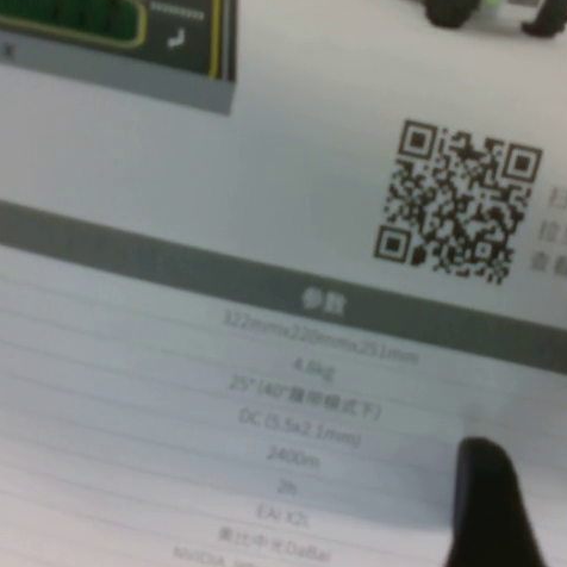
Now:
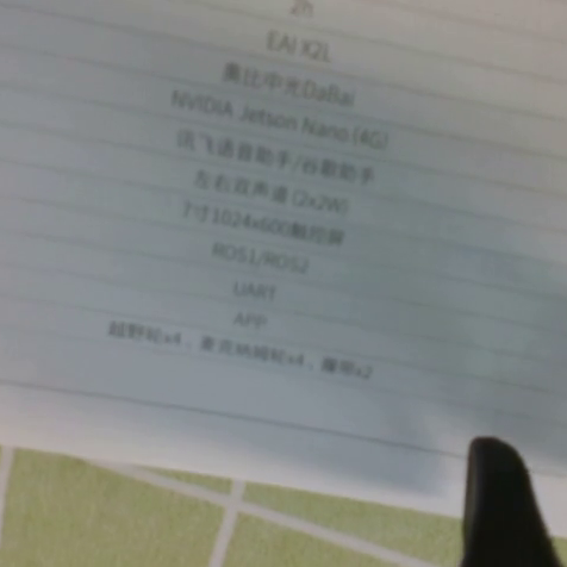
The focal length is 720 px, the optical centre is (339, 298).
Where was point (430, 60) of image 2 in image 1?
[400, 500]
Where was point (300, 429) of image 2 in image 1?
out of view
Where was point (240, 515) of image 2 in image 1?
out of view
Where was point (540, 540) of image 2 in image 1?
on the gripper
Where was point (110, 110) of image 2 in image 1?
[134, 530]
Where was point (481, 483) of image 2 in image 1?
on the gripper
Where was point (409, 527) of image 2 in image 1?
out of view
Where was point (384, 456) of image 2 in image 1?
out of view
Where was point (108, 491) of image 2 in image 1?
out of view
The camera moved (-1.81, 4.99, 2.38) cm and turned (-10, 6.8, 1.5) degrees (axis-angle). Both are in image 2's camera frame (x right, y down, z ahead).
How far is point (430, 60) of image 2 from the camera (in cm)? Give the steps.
Match in image 1: (400, 500)
Lens distortion: small
With the camera's turn undone = (400, 500) rotated by (10, -6.8, -1.5) degrees = (317, 368)
Parallax in y = 368 - 60 = 308 px
Pixels from centre = 368 - 298 = 70 px
Depth = (focal length * move down - pixels from centre * move ahead) / parallax = (720 * 4.99 - 70 * 2.38) / 308 = (3592.8 - 166.6) / 308 = 3426.2 / 308 = 11.1 cm
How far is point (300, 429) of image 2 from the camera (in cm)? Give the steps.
Match in image 1: out of view, so can't triangulate
Estimated depth ~ 12.9 cm
